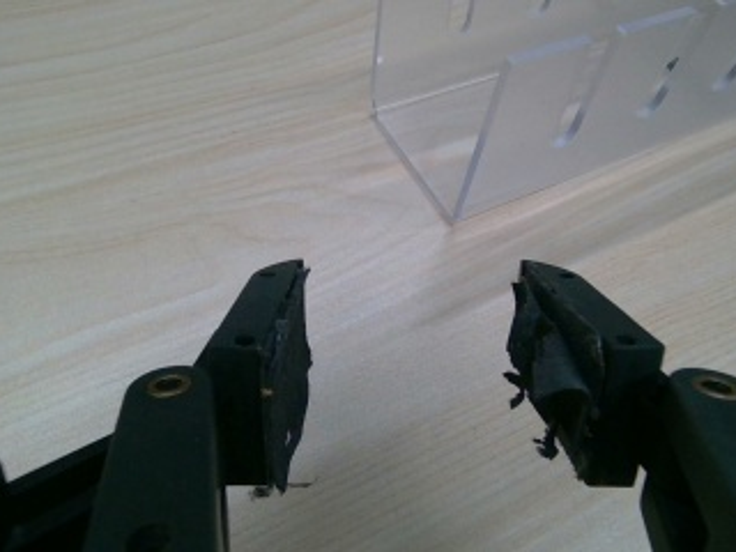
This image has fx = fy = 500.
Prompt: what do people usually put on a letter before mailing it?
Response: a postage stamp

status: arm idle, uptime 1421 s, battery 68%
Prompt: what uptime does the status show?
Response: The uptime is 1421 s.

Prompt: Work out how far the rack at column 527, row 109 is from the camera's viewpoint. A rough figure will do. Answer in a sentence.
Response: That's 15 cm.

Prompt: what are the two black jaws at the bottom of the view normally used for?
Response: gripping and picking things up

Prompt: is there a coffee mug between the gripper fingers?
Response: No, there's no mug between the fingers.

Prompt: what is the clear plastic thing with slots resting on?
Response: It's resting on a light surface with a wood-grain look.

